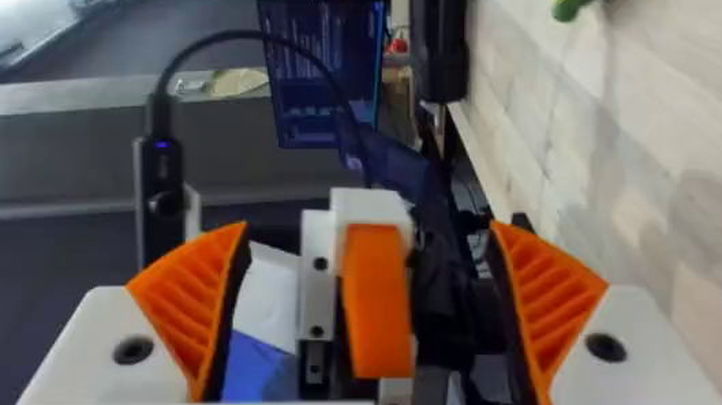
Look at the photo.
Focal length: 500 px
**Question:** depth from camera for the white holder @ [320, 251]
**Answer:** about 262 millimetres

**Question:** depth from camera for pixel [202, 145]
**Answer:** about 2855 millimetres

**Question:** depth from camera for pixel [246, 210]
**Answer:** about 2927 millimetres

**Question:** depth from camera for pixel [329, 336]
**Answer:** about 271 millimetres

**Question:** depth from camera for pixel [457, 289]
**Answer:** about 384 millimetres

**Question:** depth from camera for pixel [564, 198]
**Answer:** about 378 millimetres

